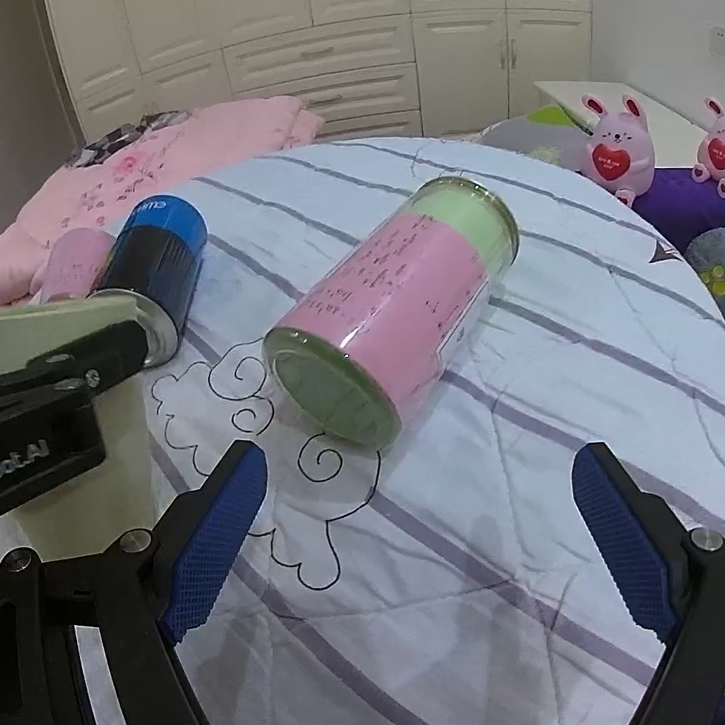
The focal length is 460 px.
Prompt: If the photo were rotated 180 degrees, would the blue-black can at [155, 260] be to the left or right of the pink-green can at [369, 340]?
Response: right

Prompt: If a scanner swept across the photo starting from its right edge, which would it reach first, the blue-black can at [155, 260] or the pink-green can at [369, 340]?
Response: the pink-green can

